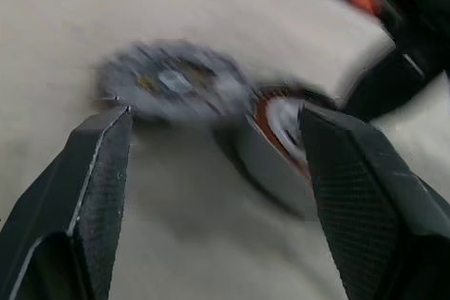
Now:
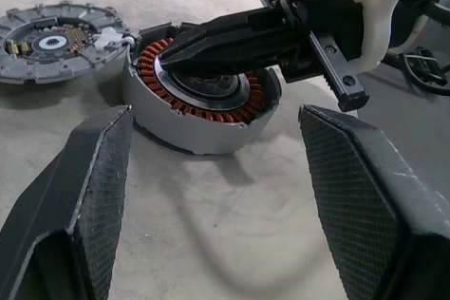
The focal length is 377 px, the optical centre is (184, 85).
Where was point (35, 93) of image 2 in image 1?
[156, 125]
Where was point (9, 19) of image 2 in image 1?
[138, 53]
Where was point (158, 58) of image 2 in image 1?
[275, 115]
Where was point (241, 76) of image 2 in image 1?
hidden
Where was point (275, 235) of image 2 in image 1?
out of view
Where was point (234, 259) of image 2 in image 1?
out of view
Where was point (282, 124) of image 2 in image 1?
hidden
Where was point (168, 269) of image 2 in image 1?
out of view
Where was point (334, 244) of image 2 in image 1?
on the gripper
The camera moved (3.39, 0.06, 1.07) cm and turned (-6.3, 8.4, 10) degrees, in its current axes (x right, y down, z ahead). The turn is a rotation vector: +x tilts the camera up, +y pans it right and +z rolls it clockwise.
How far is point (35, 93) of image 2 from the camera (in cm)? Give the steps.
Match in image 1: (156, 125)
Lens distortion: small
With the camera's turn undone = (156, 125) rotated by (6.3, -8.4, -10) degrees = (104, 93)
Disparity in x = 104 - 35 = 69 px
Pixels from centre = 104 - 184 = -80 px
Depth = (focal length * move right - pixels from centre * move ahead) / disparity = (377 * 3.39 - (-80) * 1.07) / 69 = (1278.03 - (-85.6)) / 69 = 1363.63 / 69 = 19.8 cm
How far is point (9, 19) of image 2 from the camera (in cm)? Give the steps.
Match in image 1: (138, 53)
Lens distortion: small
With the camera's turn undone = (138, 53) rotated by (6.3, -8.4, -10) degrees = (71, 23)
Disparity in x = 71 - 9 = 62 px
Pixels from centre = 71 - 184 = -113 px
Depth = (focal length * move right - pixels from centre * move ahead) / disparity = (377 * 3.39 - (-113) * 1.07) / 62 = (1278.03 - (-120.91)) / 62 = 1398.94 / 62 = 22.6 cm
